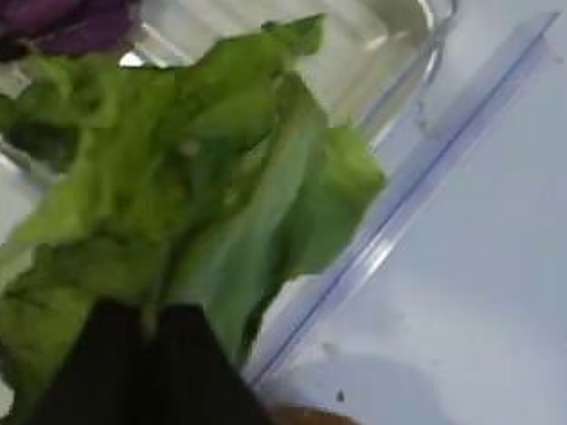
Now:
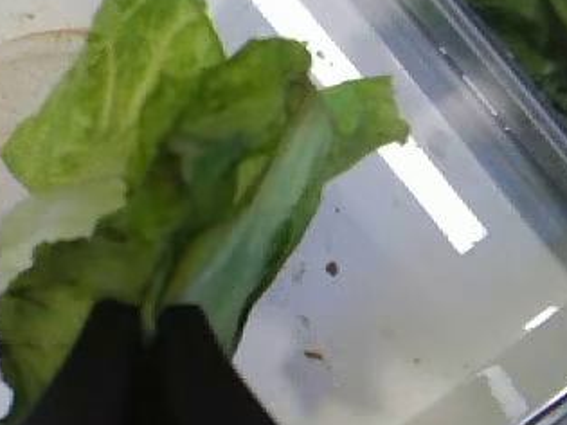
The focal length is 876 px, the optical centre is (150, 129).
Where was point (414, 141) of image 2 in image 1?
hidden
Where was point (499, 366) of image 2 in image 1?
hidden
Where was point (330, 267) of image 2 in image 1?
out of view
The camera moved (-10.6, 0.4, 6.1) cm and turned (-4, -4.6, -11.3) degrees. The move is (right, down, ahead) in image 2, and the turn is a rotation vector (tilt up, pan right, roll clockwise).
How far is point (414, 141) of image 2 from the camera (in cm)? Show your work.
Same point in image 1: hidden, so can't triangulate
Depth ≈ 26.1 cm
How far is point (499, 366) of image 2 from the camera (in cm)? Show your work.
Same point in image 1: hidden, so can't triangulate
Depth ≈ 26.1 cm
